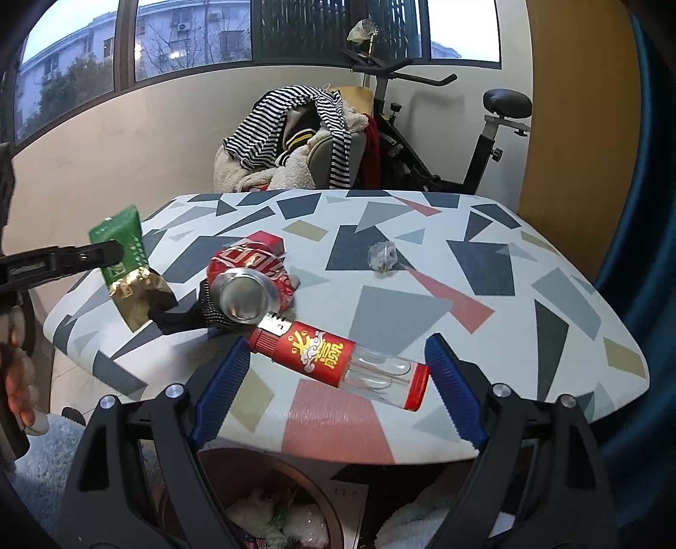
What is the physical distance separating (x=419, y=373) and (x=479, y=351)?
0.15 metres

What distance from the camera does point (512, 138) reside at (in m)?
0.86

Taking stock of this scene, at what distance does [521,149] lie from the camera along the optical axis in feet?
2.80

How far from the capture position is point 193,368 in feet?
0.71

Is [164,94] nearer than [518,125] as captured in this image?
No

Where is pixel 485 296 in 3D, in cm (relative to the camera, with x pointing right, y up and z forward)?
(17.9, -3.1, 28.1)

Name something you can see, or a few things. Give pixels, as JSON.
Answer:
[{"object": "round brown bin", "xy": [282, 503]}, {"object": "small red carton", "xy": [271, 240]}, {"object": "crushed red drink can", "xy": [249, 284]}]

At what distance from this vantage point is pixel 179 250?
41.4 centimetres

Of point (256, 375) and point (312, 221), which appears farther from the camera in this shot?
point (312, 221)

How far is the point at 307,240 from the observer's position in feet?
1.36

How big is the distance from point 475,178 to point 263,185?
0.81m

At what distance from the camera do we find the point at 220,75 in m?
0.86

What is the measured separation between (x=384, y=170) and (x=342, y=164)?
391 mm

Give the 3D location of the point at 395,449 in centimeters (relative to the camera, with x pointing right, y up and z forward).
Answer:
(4.2, -13.3, 15.7)

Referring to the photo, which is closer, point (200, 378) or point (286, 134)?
point (200, 378)

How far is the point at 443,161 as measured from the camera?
1.21 meters

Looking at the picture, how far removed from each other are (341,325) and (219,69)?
1.36 metres

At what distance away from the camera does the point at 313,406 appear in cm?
18.9
